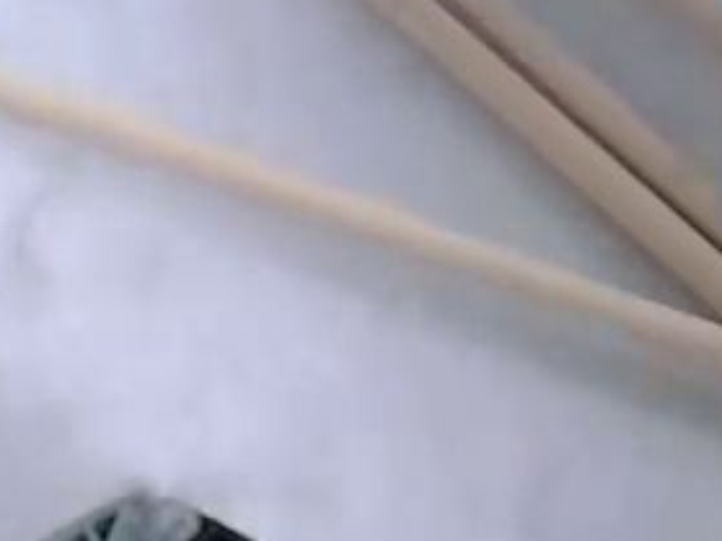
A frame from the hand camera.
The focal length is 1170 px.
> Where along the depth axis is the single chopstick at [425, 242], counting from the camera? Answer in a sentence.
The camera is separated from the single chopstick at [425, 242] by 15.2 centimetres.
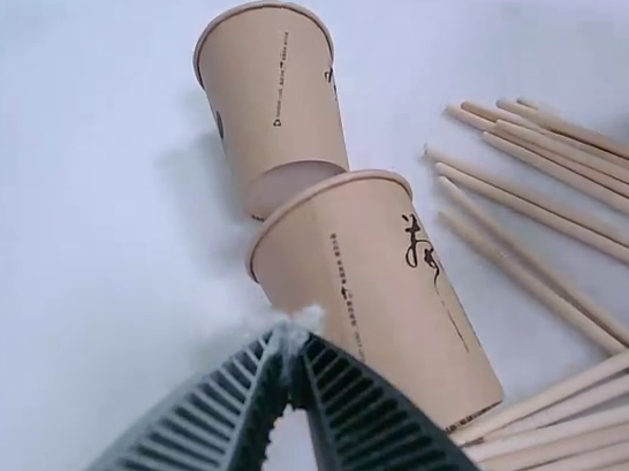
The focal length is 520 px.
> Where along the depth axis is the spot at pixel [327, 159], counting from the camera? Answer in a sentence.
The camera is separated from the spot at pixel [327, 159] by 22.1 centimetres.
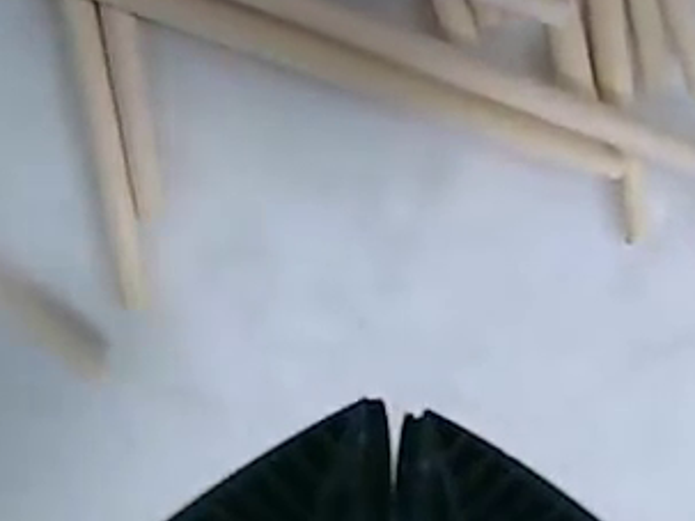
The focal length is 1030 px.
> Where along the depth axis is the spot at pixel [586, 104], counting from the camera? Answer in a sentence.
The camera is separated from the spot at pixel [586, 104] by 16.0 centimetres.
